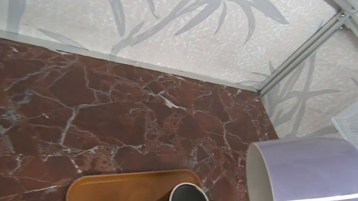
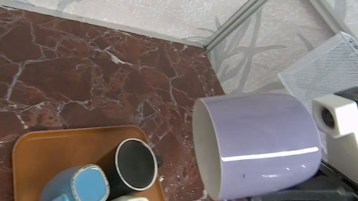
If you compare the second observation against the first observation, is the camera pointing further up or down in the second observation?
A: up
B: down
B: down
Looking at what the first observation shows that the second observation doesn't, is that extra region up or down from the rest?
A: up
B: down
A: up
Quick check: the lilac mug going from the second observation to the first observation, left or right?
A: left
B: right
B: right
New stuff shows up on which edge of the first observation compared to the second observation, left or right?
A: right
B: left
B: left
